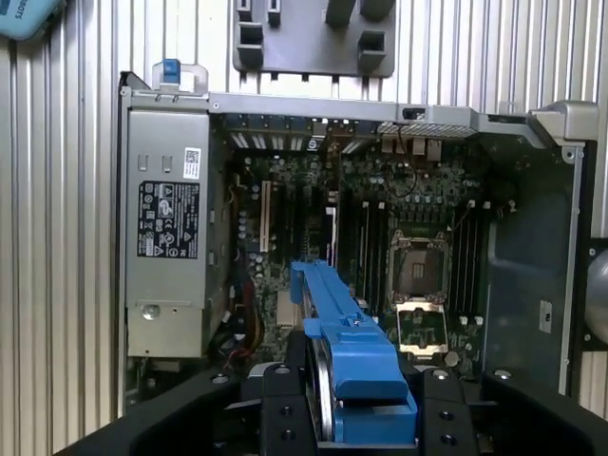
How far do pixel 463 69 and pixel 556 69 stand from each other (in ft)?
0.429

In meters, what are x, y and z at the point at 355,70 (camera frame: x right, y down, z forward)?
(0.068, -0.211, 0.486)

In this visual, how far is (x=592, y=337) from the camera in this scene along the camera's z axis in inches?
20.78

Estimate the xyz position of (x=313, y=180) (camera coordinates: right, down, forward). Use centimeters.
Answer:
(1.2, -6.6, 47.5)

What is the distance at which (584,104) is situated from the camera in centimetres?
33.8

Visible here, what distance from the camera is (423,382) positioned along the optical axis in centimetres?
10.6

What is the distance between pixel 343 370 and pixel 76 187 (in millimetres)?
491

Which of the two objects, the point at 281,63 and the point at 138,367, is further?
the point at 281,63

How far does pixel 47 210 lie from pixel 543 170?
589 millimetres

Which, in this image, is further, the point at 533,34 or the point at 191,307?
the point at 533,34

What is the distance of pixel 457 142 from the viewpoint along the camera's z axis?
46.1cm

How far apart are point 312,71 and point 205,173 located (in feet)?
0.807

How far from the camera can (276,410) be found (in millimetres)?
91

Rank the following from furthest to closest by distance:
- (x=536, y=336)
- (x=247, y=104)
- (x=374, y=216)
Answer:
(x=374, y=216)
(x=536, y=336)
(x=247, y=104)

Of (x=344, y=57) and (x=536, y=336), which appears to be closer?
(x=536, y=336)

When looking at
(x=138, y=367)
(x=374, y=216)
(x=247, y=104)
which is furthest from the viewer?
(x=374, y=216)

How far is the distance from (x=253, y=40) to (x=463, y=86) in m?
0.280

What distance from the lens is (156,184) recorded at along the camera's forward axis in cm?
31.7

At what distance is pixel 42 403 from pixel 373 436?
21.56 inches

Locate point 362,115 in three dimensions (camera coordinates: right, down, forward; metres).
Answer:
(0.050, -0.100, 0.319)

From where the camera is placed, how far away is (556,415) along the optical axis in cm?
9.3

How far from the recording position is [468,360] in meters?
0.495

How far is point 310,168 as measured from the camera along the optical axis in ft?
1.555
